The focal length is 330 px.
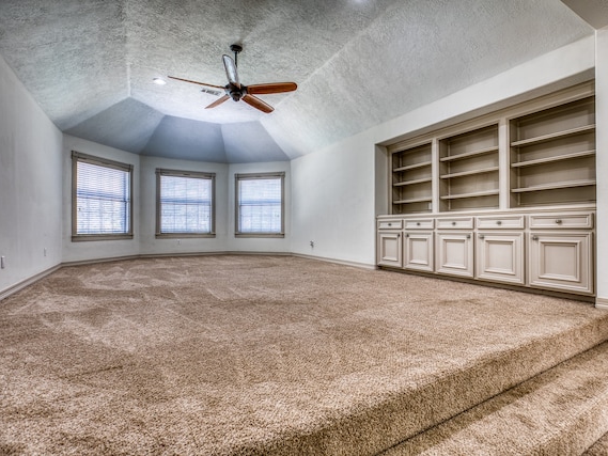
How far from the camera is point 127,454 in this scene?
3.10 ft

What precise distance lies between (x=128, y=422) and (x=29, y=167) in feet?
14.5

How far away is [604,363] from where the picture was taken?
6.20 ft

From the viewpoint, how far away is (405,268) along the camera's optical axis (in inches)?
186

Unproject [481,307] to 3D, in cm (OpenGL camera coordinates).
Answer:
(146, -65, -264)

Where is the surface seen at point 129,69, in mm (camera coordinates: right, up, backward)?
(-2418, 2205, -4700)

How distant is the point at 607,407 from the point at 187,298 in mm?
2994

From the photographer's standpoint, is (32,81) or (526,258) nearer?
(526,258)

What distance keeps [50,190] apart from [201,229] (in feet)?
11.2

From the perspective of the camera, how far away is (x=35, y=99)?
4.42 metres

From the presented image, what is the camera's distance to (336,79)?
4.76m

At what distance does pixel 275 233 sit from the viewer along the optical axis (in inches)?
320

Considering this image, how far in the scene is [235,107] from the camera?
6224 millimetres

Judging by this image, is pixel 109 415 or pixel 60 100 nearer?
pixel 109 415

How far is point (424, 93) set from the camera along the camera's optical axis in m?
4.20

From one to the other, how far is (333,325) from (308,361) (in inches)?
24.7

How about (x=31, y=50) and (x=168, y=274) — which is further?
(x=168, y=274)

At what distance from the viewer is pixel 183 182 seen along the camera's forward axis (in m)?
8.07

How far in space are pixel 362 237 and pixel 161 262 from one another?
13.2 ft

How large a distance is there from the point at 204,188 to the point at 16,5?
222 inches

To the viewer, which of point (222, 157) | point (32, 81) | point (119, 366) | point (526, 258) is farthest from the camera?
point (222, 157)

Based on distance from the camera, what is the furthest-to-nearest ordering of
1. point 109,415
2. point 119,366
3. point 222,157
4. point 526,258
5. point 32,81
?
point 222,157 → point 32,81 → point 526,258 → point 119,366 → point 109,415

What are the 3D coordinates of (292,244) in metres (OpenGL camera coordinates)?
(-0.27, -0.38, -7.88)
